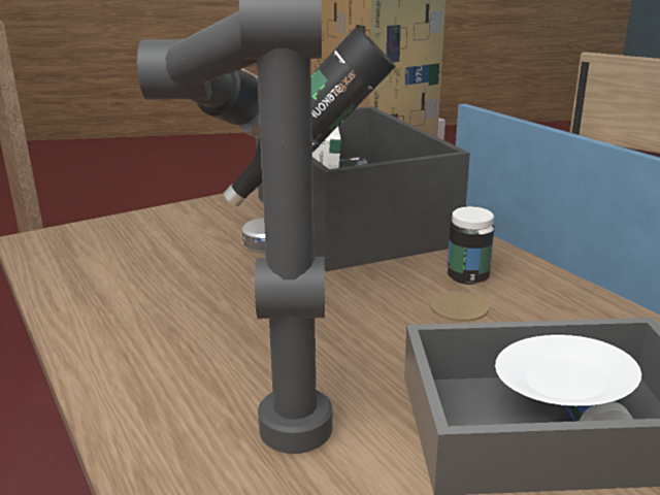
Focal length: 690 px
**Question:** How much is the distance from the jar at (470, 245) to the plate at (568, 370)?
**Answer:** 0.323 metres

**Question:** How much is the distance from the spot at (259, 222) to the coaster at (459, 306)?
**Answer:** 0.409 metres

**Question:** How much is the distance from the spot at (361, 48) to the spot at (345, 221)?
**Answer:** 0.301 metres

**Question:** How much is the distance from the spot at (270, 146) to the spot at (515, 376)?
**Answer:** 0.368 metres

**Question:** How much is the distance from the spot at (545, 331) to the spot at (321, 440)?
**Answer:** 0.301 metres

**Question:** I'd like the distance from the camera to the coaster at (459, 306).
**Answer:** 1.014 metres

